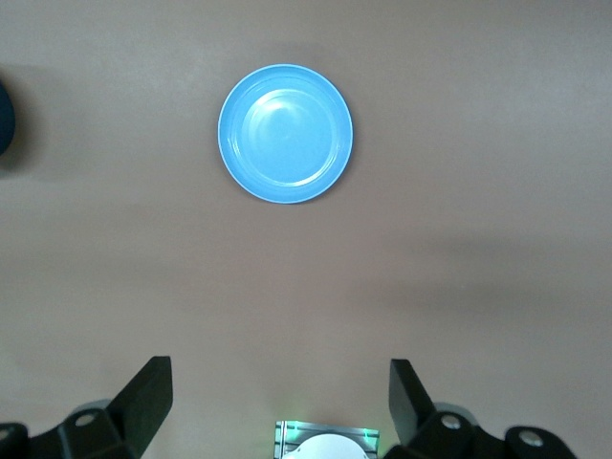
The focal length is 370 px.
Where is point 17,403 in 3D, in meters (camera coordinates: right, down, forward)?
(-0.561, 0.332, 0.708)

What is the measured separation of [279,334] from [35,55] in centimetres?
57.9

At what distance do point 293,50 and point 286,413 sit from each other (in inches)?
24.30

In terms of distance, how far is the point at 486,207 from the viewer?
1.867ft

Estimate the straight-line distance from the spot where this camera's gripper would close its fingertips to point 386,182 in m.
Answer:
0.446

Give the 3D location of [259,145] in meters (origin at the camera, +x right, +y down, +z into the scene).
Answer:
(-0.073, -0.128, 0.557)

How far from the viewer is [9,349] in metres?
0.681

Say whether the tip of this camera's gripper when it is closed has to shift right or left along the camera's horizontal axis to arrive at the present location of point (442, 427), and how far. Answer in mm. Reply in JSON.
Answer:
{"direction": "right", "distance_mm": 48}

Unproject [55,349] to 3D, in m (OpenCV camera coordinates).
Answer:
(-0.466, 0.219, 0.676)

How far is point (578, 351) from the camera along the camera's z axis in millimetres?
617

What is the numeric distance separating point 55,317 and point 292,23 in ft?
2.100

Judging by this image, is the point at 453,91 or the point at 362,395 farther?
the point at 362,395

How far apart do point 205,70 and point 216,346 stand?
0.457m

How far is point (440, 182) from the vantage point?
56.3 cm

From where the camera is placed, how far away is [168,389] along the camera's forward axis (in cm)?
14.7

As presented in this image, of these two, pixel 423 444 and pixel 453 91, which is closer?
pixel 423 444

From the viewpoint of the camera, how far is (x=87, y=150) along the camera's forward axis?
0.584 m

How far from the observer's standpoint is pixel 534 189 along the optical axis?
558 mm

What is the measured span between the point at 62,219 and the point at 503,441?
27.47 inches

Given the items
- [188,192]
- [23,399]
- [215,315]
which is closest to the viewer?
[188,192]

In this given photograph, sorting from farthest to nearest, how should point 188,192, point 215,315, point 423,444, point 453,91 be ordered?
point 215,315
point 188,192
point 453,91
point 423,444

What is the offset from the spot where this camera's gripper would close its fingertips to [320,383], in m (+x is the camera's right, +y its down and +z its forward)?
(0.033, 0.215, 0.498)

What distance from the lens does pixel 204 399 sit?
0.684m

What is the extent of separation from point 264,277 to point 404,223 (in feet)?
0.804

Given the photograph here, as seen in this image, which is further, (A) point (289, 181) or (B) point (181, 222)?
(B) point (181, 222)

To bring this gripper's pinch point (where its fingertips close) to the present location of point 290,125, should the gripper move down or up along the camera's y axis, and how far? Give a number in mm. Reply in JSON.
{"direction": "up", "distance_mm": 215}

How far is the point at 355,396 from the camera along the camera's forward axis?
2.178 feet
